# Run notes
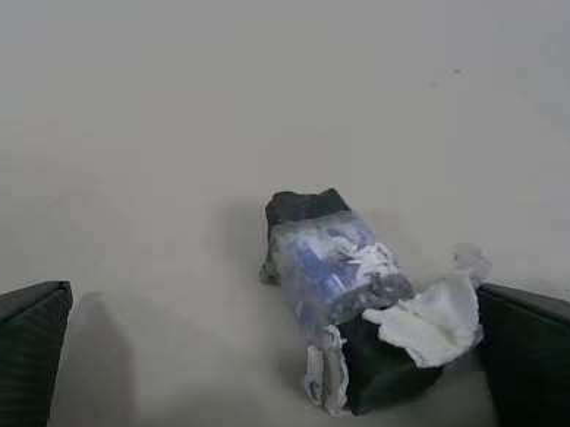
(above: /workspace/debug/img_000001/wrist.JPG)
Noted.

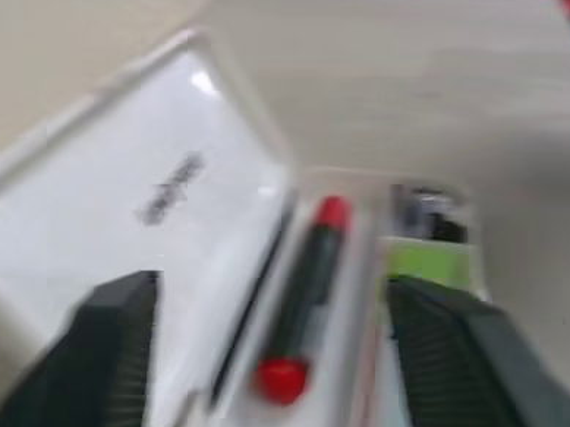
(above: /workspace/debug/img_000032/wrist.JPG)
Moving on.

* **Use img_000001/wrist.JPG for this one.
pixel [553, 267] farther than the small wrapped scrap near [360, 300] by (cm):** 2.6
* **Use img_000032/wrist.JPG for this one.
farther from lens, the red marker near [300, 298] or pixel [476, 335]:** red marker near [300, 298]
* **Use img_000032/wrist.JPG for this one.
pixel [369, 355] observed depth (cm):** 22.1
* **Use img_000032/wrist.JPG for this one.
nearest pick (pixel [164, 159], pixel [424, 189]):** pixel [164, 159]
